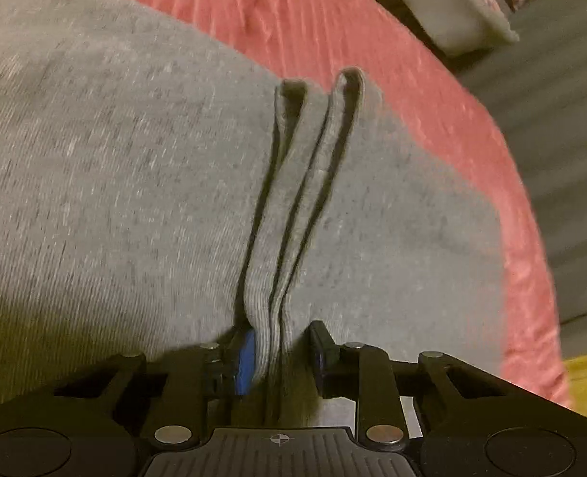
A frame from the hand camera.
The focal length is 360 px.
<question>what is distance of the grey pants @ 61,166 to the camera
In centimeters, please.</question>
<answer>11.0 centimeters</answer>
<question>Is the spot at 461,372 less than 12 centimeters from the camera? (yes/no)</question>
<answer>yes</answer>
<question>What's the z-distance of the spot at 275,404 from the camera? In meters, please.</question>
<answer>0.131 meters</answer>
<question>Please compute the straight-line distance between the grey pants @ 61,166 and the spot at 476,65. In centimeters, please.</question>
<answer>179.2 centimeters</answer>
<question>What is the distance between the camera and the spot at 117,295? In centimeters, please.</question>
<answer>11.8 centimeters</answer>
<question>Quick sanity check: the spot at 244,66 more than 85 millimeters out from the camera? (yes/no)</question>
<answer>yes</answer>
